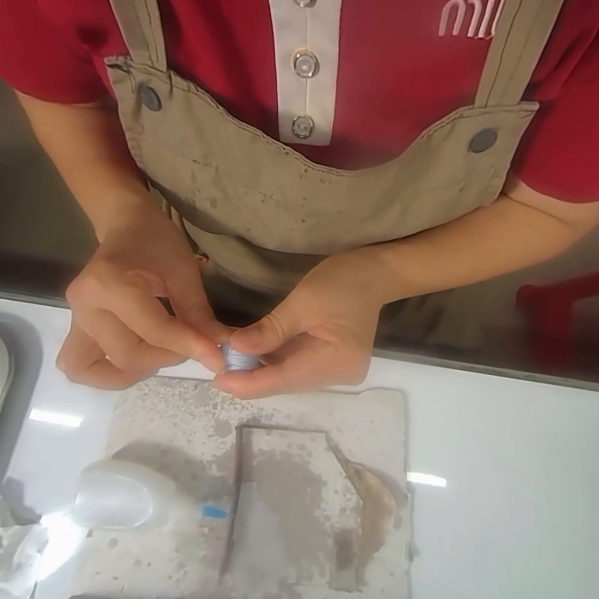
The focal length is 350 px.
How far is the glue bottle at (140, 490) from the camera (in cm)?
24.9
